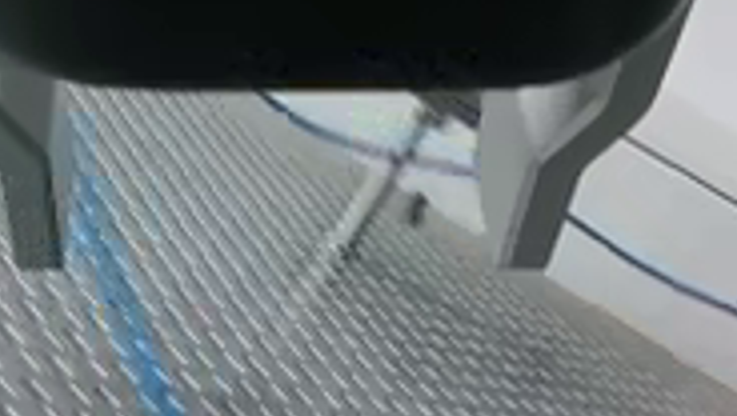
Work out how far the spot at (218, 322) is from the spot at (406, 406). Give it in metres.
Approx. 0.092 m.
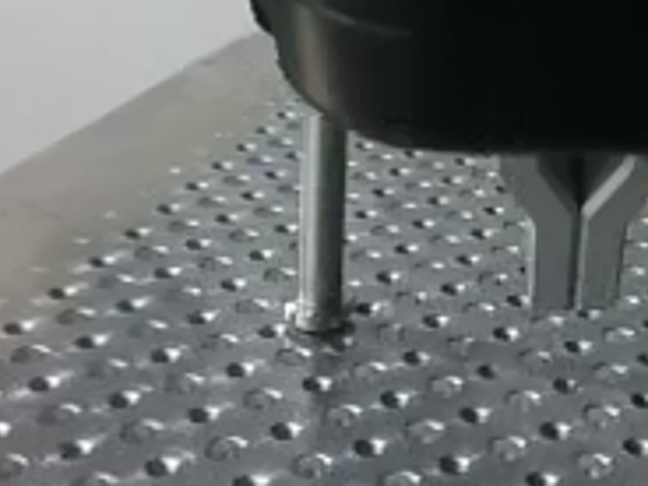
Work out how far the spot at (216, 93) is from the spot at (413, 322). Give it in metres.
Approx. 0.203 m.
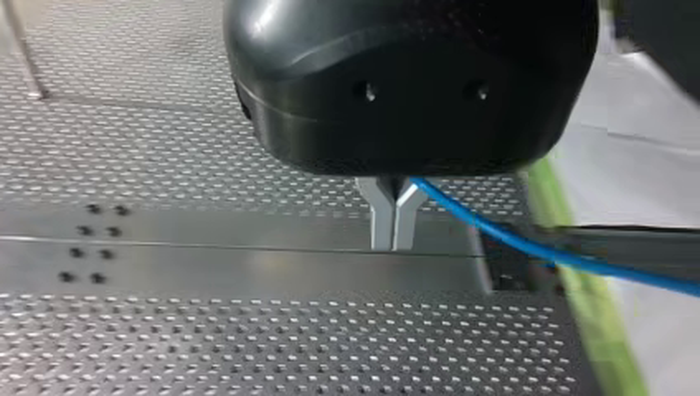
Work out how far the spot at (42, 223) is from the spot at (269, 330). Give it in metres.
Approx. 0.280 m.
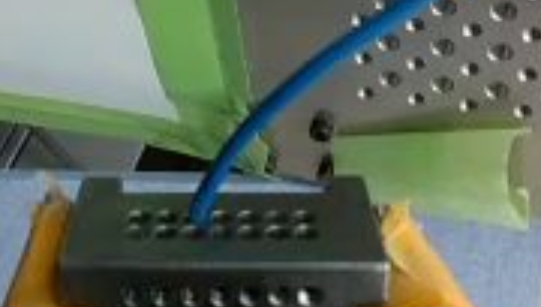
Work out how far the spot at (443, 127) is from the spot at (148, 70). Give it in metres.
Approx. 0.130 m.
